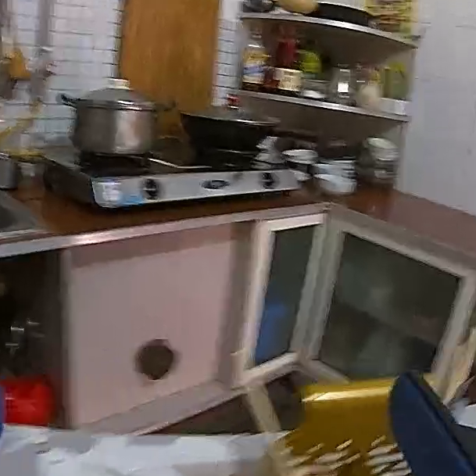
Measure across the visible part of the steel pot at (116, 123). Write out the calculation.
True size ≈ 23.9 cm
Edges: (72, 133), (160, 108)
Size in the image = √((160 − 72)² + (133 − 108)²) = 91 px
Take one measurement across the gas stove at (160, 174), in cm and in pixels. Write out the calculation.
True size ≈ 74.4 cm
Edges: (44, 179), (291, 170)
Size in the image = √((291 − 44)² + (179 − 170)²) = 247 px
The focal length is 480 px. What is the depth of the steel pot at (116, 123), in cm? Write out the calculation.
Distance from the camera = focal length × true size ÷ size in the image = 480 × 23.9 ÷ 91 = 126.1 cm
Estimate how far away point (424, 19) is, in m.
1.68
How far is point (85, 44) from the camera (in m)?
1.44
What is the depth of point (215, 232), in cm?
133.4
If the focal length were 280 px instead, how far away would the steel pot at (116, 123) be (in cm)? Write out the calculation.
Distance from the camera = focal length × true size ÷ size in the image = 280 × 23.9 ÷ 91 = 73.5 cm
